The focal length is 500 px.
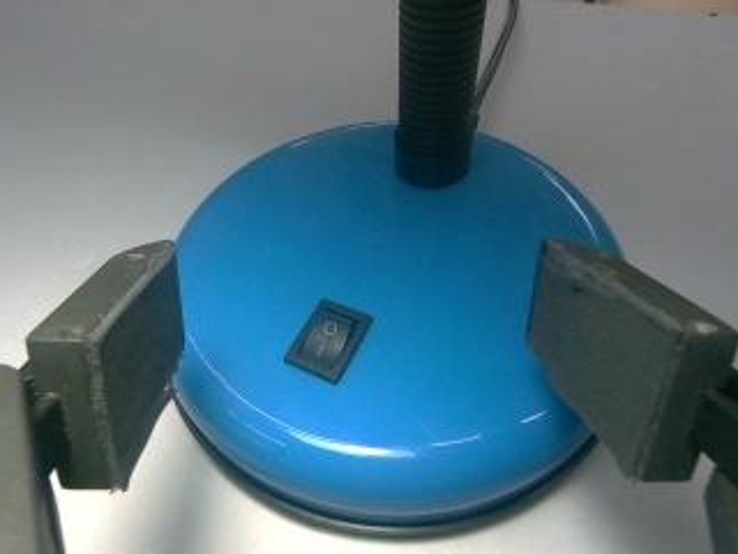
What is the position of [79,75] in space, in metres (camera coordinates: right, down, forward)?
(-0.164, -0.115, 0.269)

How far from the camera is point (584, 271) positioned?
89 millimetres

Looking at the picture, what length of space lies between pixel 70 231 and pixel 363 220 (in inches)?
4.85

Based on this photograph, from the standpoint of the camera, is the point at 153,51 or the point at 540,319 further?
the point at 153,51

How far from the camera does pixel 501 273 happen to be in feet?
0.462

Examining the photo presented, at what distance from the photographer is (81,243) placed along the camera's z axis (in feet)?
0.609

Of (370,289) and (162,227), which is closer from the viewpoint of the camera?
(370,289)

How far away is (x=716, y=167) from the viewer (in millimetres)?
200

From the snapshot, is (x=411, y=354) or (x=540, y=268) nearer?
(x=540, y=268)

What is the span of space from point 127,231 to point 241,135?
0.229 feet

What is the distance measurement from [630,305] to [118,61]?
300 millimetres

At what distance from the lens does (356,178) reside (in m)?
0.166

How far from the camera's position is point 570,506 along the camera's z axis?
0.126m

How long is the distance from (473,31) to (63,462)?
133 millimetres

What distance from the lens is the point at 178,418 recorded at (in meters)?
0.141

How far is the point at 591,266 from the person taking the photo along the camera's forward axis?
89 millimetres

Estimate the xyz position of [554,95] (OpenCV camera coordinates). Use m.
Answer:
(0.083, -0.081, 0.233)

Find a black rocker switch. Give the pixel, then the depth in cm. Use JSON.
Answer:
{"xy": [328, 338], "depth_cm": 12.7}
